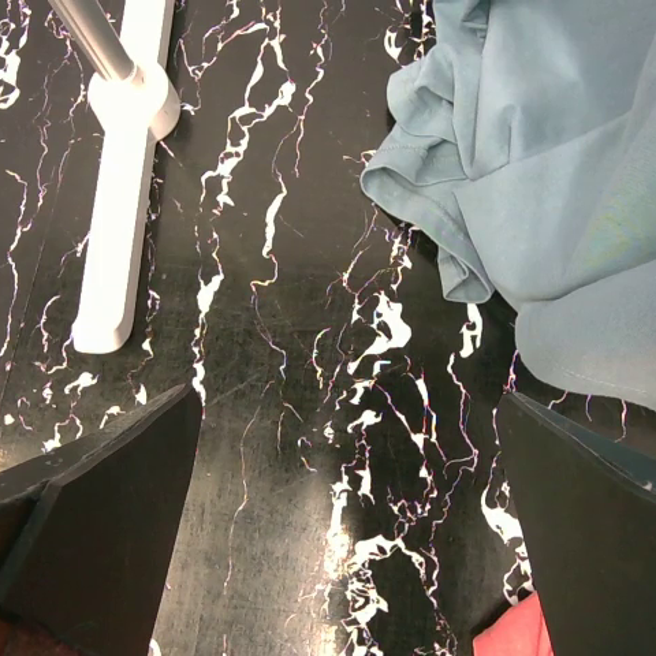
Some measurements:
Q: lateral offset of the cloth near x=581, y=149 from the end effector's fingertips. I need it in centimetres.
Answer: 12.5 centimeters to the right
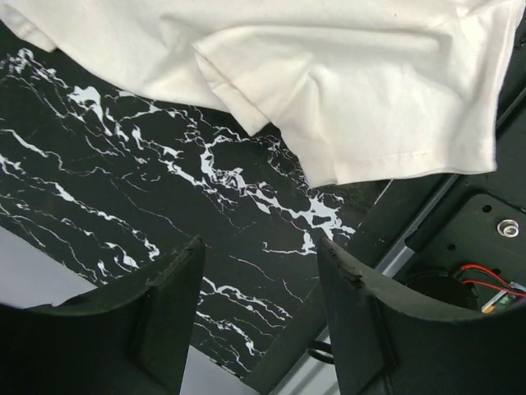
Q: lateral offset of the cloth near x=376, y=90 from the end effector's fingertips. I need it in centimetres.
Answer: 8.4 centimeters to the right
